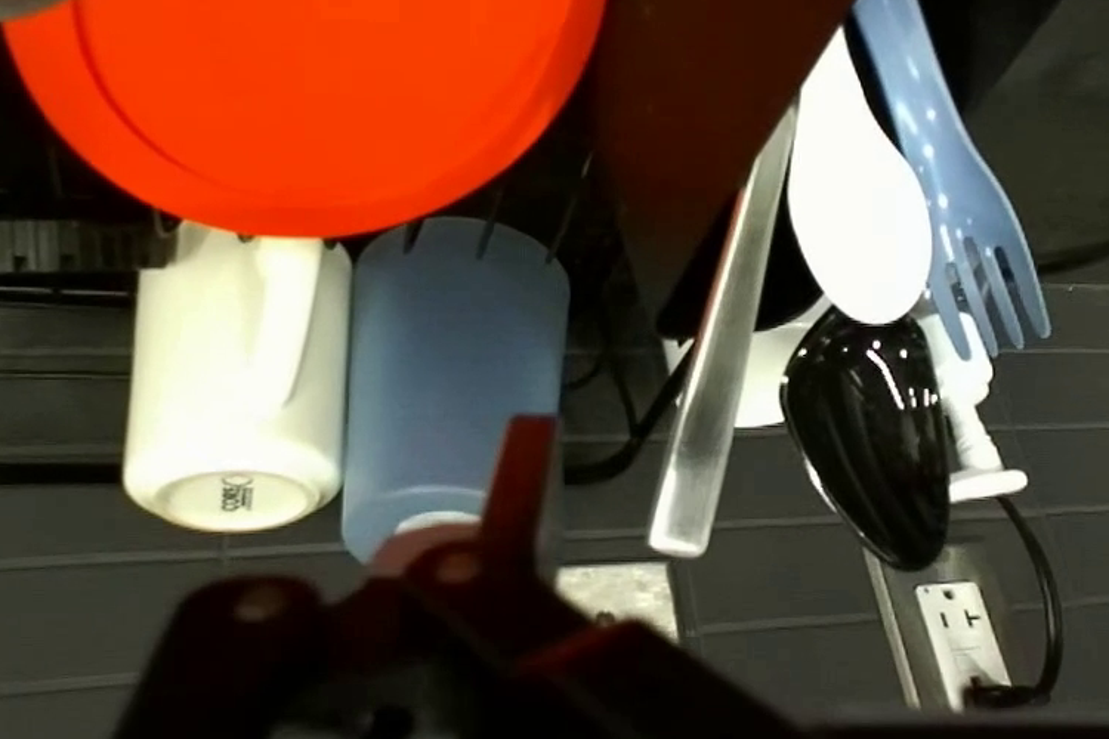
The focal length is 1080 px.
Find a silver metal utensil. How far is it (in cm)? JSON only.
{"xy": [722, 346], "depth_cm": 25.7}
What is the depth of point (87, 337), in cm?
44.9
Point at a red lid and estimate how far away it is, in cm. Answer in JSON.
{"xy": [308, 62], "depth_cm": 30.0}
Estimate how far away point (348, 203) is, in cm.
33.4
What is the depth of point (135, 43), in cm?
27.7
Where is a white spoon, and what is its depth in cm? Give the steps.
Position in the image: (853, 191)
Endpoints: (789, 211), (903, 158)
Apparent span = √((903 − 789)² + (211 − 158)²) = 126 px
Actual span ≈ 3.1 cm
Distance = focal length × actual span / apparent span = 1080 × 3.1 / 126 = 26.6 cm
